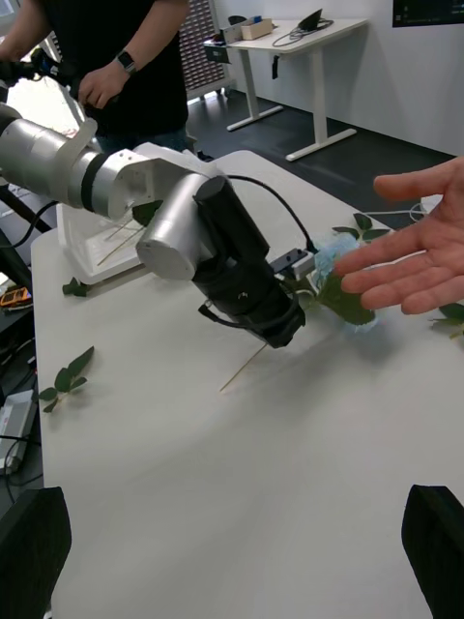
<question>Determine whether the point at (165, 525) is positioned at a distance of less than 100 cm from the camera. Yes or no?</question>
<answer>Yes</answer>
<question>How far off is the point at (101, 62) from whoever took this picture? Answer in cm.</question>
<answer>Roughly 120.0 cm.</answer>
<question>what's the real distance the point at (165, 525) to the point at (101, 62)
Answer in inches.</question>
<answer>They're about 52.5 in apart.</answer>
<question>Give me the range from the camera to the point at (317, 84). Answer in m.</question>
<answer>Depth: 2.560 m.</answer>
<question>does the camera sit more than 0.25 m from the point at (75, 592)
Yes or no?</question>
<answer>Yes</answer>
